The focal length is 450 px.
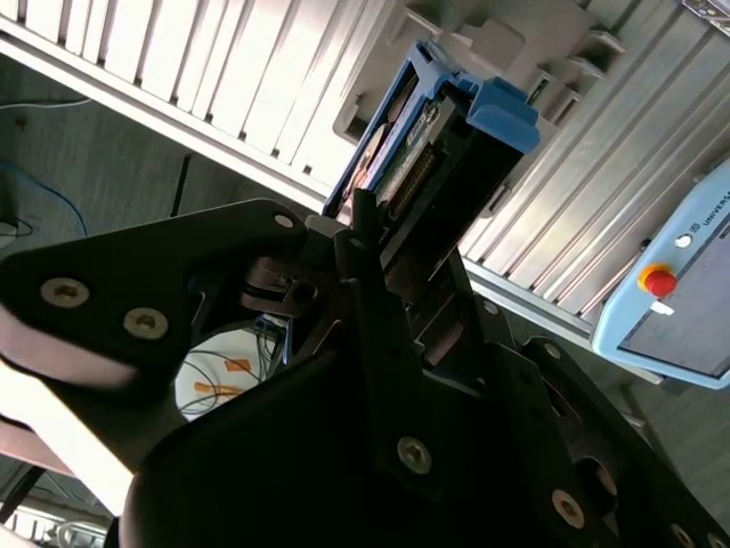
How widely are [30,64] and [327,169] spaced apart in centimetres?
32.8

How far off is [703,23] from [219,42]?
1.516ft

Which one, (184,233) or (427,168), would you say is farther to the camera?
(427,168)

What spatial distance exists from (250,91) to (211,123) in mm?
59

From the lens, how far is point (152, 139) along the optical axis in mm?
1364

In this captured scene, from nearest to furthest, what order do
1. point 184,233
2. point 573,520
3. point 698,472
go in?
point 573,520 < point 184,233 < point 698,472

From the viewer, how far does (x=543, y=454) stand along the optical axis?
7.7 centimetres

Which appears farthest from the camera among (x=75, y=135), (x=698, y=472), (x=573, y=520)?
(x=698, y=472)

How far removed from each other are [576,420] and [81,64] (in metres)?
0.558

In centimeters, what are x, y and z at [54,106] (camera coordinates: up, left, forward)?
(49.1, 92.2, 133.2)

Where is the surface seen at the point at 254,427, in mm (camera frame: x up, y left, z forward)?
(-23, 16, 67)

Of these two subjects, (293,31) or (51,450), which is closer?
(51,450)

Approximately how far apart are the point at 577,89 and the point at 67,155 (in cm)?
151.0

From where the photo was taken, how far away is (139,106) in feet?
1.600

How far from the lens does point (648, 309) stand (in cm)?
53.8

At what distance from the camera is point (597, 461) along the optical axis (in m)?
0.099

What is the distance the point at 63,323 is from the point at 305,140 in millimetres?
459

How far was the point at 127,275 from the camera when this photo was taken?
7.6 centimetres

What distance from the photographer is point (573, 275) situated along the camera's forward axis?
1.850 ft

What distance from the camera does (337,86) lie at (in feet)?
1.526

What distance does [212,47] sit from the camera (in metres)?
0.453

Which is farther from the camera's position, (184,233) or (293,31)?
(293,31)

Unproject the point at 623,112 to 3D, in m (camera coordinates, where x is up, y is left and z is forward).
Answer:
(0.163, -0.268, 0.460)
